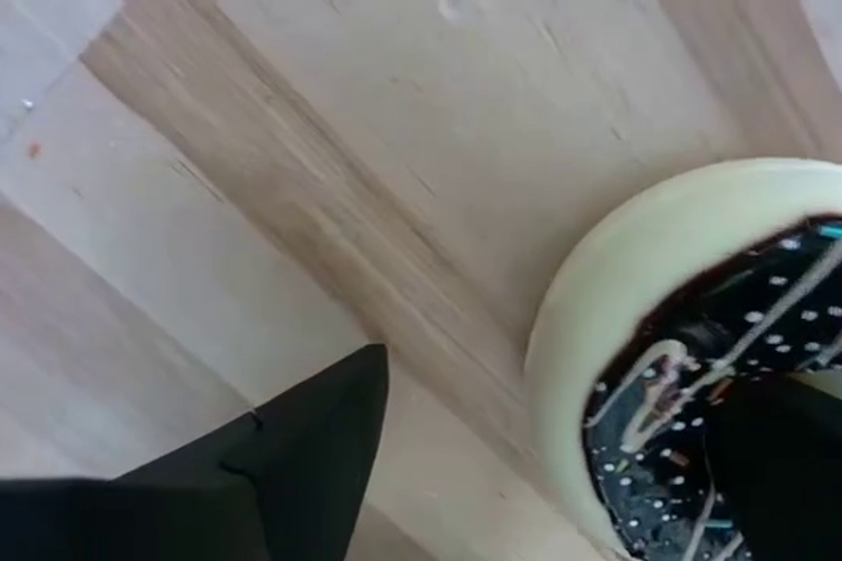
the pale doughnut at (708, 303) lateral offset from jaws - 2 cm to the right
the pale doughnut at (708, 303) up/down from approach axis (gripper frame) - 3 cm up
